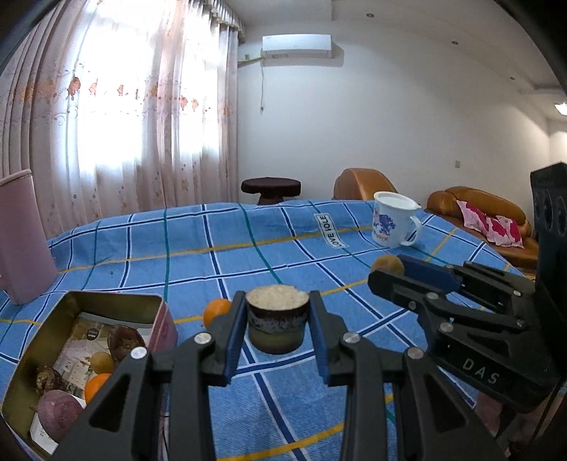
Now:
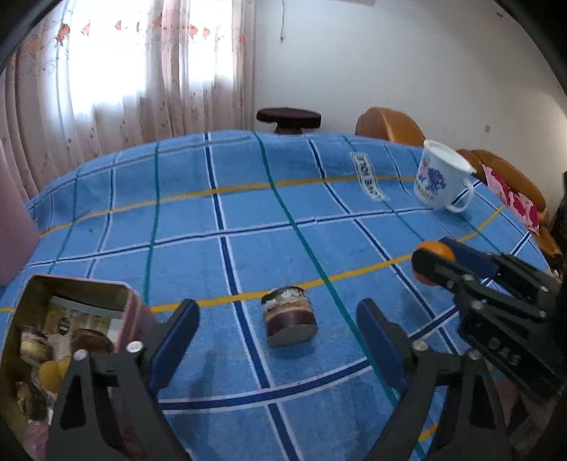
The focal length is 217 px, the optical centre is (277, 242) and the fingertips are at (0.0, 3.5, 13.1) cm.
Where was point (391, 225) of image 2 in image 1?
[348, 263]
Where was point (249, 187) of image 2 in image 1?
[237, 246]
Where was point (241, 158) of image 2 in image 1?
[230, 224]
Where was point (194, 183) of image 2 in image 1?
[195, 242]
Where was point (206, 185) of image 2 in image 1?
[204, 244]
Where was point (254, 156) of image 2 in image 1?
[240, 222]
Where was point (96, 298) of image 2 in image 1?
[124, 313]
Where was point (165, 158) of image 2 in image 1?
[171, 222]
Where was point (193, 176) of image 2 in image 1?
[194, 237]
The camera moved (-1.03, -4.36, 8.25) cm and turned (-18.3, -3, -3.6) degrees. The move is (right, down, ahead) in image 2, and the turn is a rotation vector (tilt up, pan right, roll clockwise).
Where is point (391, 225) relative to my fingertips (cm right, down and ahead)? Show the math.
Match in image 1: (348, 263)
Lens distortion: too large to triangulate
Depth by eye ≈ 24.5 cm
Right of the camera ≈ 14.4 cm
Down from the camera ≈ -2.2 cm
Offset = (right, down, depth) − fingertips = (14.4, -2.2, 24.5) − (0.0, 3.5, 13.1) = (14.4, -5.7, 11.4) cm
Between the fingers? no
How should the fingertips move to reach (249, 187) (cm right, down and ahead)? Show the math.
Match in image 1: (237, 246)
Lens distortion: small
Without the rotation = (237, 246) rotated by (18.3, 3, 3.6) degrees = (249, 173)
Parallax in y = 173 − 187 = -14 px
Pixels from centre = 173 − 242 = -69 px
Depth = (focal length × move down − pixels from centre × move ahead) ÷ parallax = (217 × (-4.36) − (-69) × 8.25) ÷ (-14) = (-946.12 − (-569.25)) ÷ (-14) = -376.87 ÷ (-14) = 26.9 cm
Right of the camera ≈ -3.6 cm
Down from the camera ≈ -7.0 cm
Offset = (right, down, depth) − fingertips = (-3.6, -7.0, 26.9) − (0.0, 3.5, 13.1) = (-3.6, -10.5, 13.8) cm
Between the fingers? no
